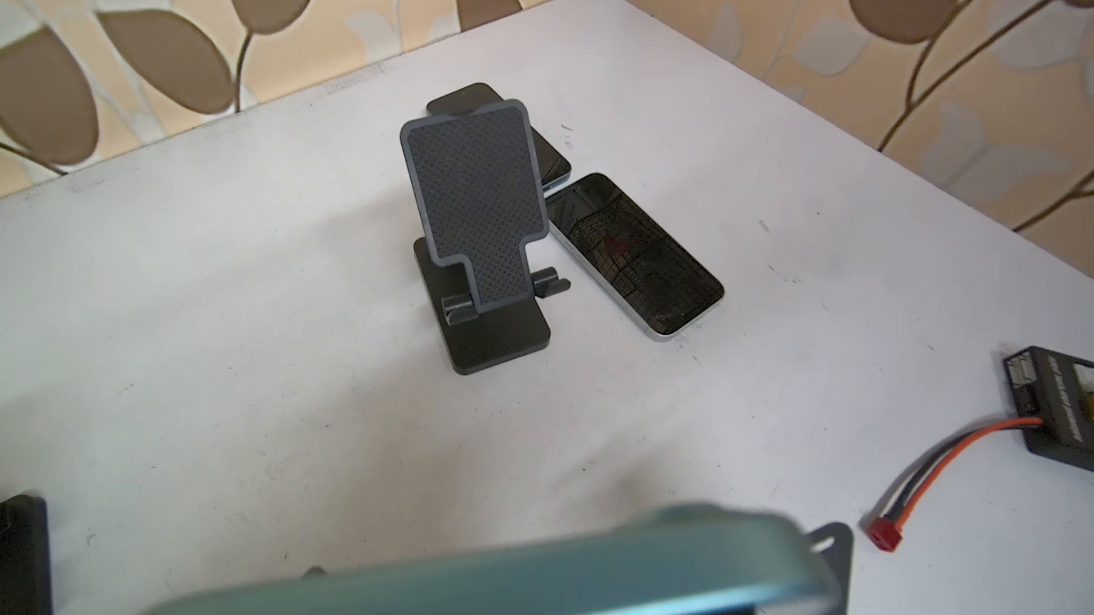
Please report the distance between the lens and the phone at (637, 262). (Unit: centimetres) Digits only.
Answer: 31.4
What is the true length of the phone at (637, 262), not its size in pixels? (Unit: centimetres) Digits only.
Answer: 14.3
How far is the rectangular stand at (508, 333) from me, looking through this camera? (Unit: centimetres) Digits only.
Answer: 28.4
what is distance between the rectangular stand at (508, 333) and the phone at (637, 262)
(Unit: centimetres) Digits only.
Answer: 11.4
